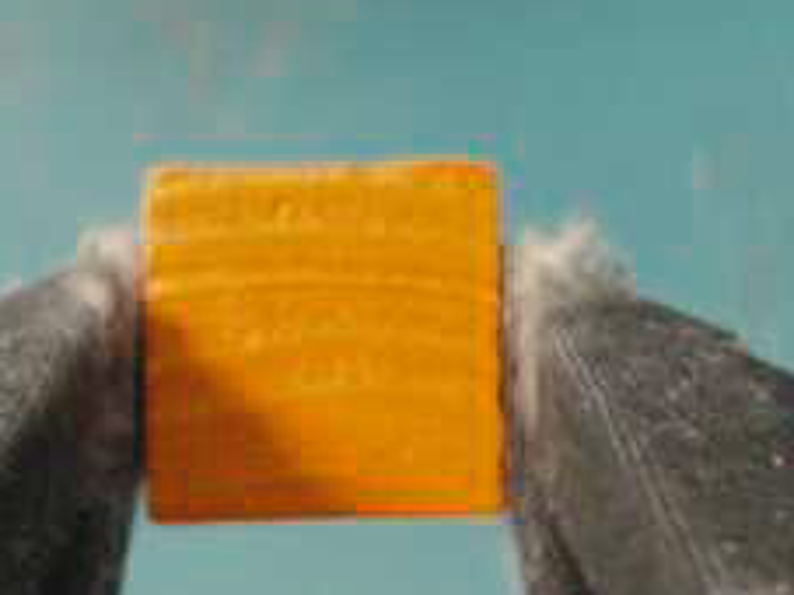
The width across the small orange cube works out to 2.2 cm.
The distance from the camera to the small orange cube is 13.9 cm.
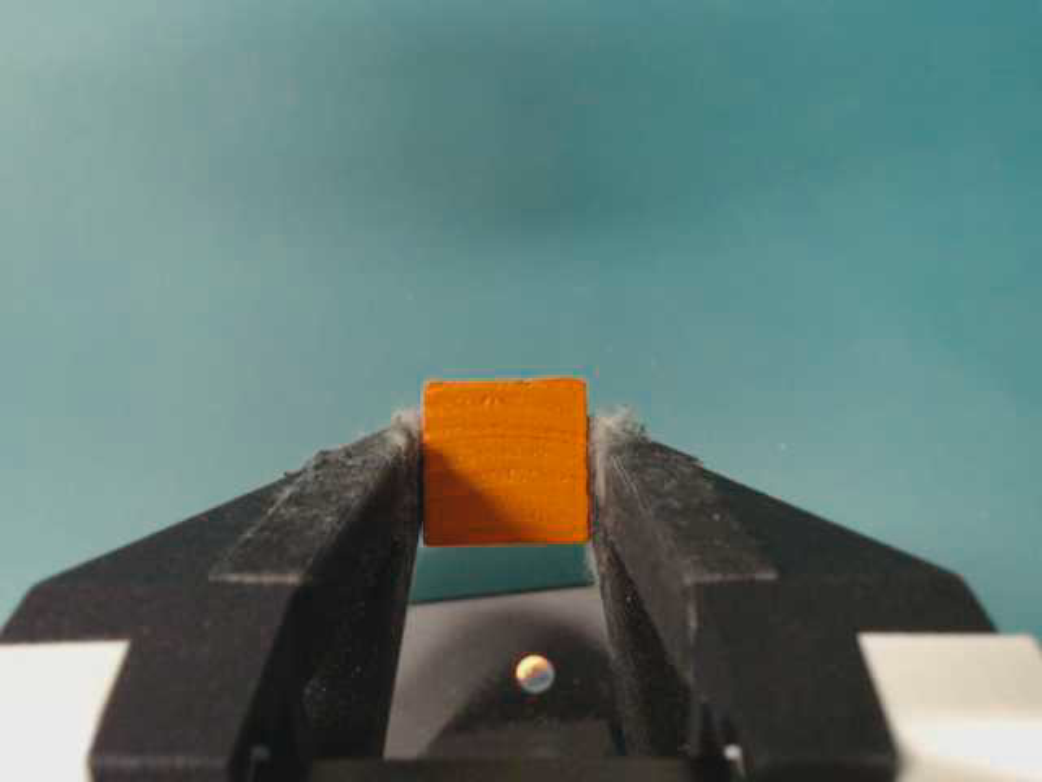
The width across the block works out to 2.2 cm.
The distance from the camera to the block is 13.9 cm.
